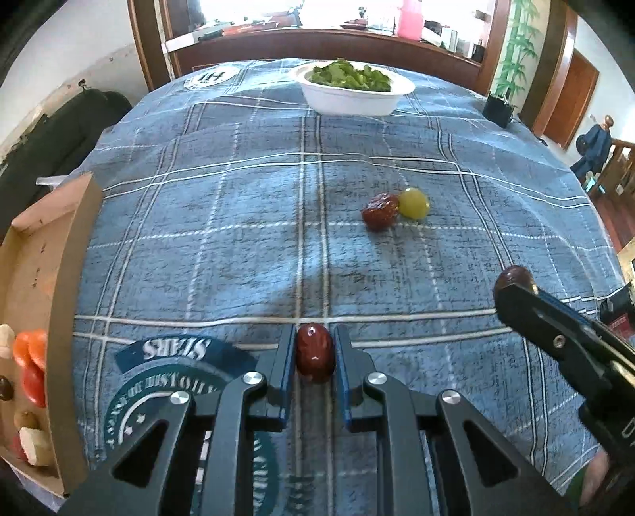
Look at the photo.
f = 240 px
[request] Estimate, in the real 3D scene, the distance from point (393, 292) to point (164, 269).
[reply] ~0.151m.
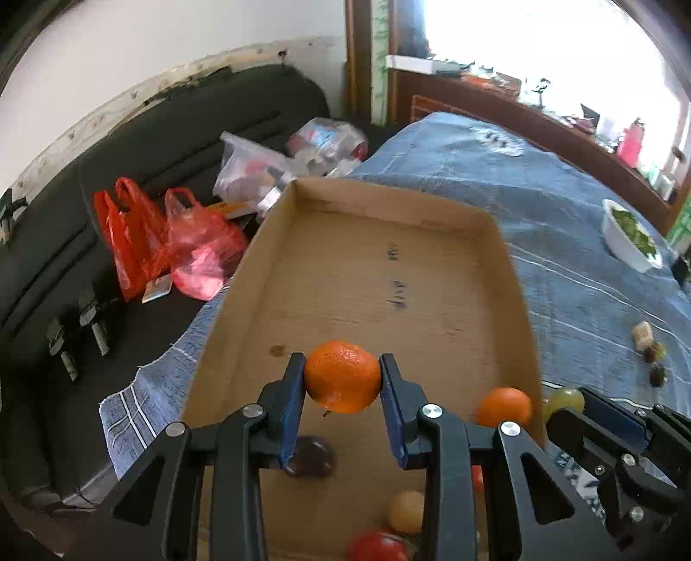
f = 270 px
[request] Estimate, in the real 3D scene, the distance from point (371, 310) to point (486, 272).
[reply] ~0.120m.
